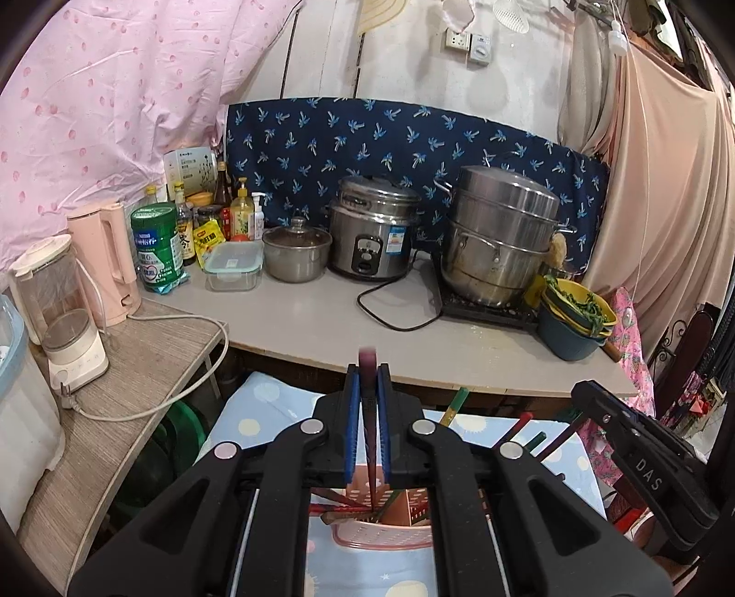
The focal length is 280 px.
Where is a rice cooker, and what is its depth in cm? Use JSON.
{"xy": [373, 218], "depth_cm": 68.0}
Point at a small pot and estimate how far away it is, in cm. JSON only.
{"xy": [297, 249], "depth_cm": 67.7}
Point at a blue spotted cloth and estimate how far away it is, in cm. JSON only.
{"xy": [292, 148], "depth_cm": 87.3}
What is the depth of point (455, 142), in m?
0.791
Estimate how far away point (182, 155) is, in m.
0.688
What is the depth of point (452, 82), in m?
0.775
